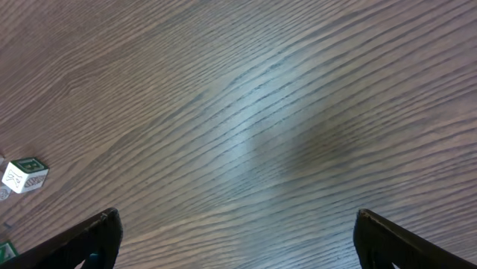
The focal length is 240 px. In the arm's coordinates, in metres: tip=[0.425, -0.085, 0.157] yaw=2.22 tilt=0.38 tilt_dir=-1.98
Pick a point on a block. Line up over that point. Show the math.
Block: at (24, 178)
Going straight down, the gripper lands at: (266, 151)
Error right in the picture ≈ -0.291 m
Error up in the picture ≈ -0.041 m
Picture right, in the arm's axes = (cos(yaw), sin(yaw)) = (cos(2.22), sin(2.22)) = (-0.605, 0.797)
Picture up, in the arm's axes = (-sin(yaw), cos(yaw)) = (-0.797, -0.605)
Move = error right · picture right + error up · picture up = -0.291 · (-0.605, 0.797) + (-0.041) · (-0.797, -0.605) = (0.209, -0.207) m
Target = tip + move = (0.425, -0.085) + (0.209, -0.207) = (0.634, -0.292) m
Length of the move = √(0.209² + (-0.207)²) = 0.294 m
Lined up to begin with (within 0.02 m)? 0.294 ≥ 0.02, so no
